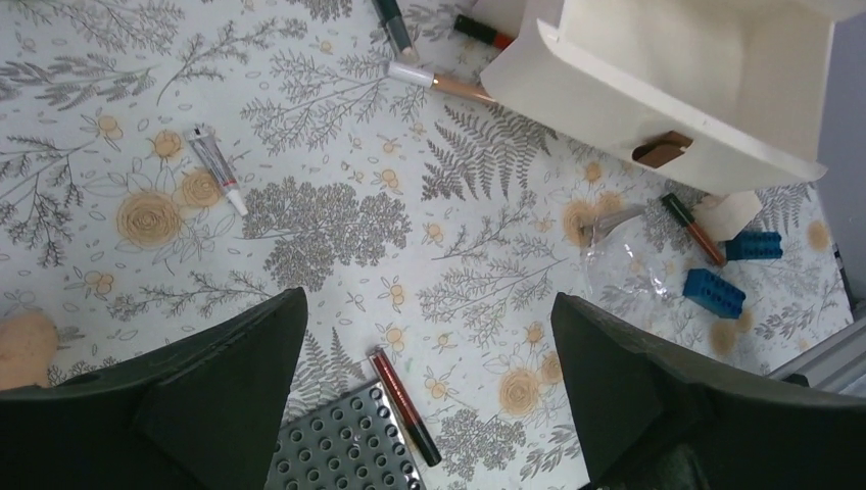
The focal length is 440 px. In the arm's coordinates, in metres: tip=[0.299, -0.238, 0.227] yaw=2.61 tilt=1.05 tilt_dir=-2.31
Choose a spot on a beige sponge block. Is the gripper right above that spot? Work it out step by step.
Beige sponge block: at (28, 332)
Where the gripper would land: (337, 307)
Offset right in the picture ≈ -0.185 m
Offset up in the picture ≈ -0.017 m
Picture right, in the arm's axes = (cos(yaw), sin(yaw)) = (cos(2.61), sin(2.61)) = (-0.862, 0.507)
Picture up, in the arm's axes = (-sin(yaw), cos(yaw)) = (-0.507, -0.862)
Move = offset right · picture right + offset up · picture up = -0.185 · (-0.862, 0.507) + (-0.017) · (-0.507, -0.862) = (0.168, -0.079) m
New position = tip + move = (0.299, -0.238) + (0.168, -0.079) = (0.467, -0.317) m
Length of the move = √(0.168² + (-0.079)²) = 0.186 m
Lined up (within 0.02 m)? 0.186 ≥ 0.02, so no
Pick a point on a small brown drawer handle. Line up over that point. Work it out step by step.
Small brown drawer handle: at (663, 150)
Where the gripper would land: (337, 307)
Offset right in the picture ≈ 0.208 m
Offset up in the picture ≈ 0.113 m
Picture right, in the arm's axes = (cos(yaw), sin(yaw)) = (cos(2.61), sin(2.61)) = (-0.862, 0.507)
Picture up, in the arm's axes = (-sin(yaw), cos(yaw)) = (-0.507, -0.862)
Move = offset right · picture right + offset up · picture up = 0.208 · (-0.862, 0.507) + 0.113 · (-0.507, -0.862) = (-0.237, 0.008) m
New position = tip + move = (0.299, -0.238) + (-0.237, 0.008) = (0.062, -0.230) m
Length of the move = √((-0.237)² + 0.008²) = 0.237 m
Lined up before the move (within 0.02 m)? 0.237 ≥ 0.02, so no
